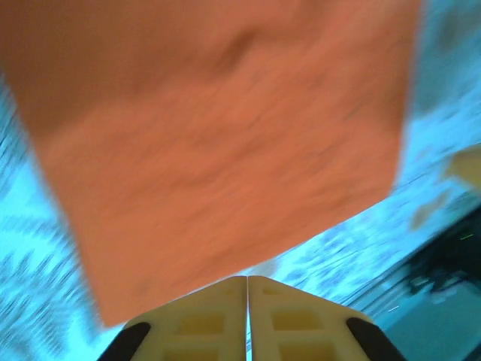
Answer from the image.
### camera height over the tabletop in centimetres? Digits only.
15.7

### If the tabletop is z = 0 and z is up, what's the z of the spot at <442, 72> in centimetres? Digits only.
0.0

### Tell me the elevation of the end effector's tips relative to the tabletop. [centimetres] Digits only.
9.6

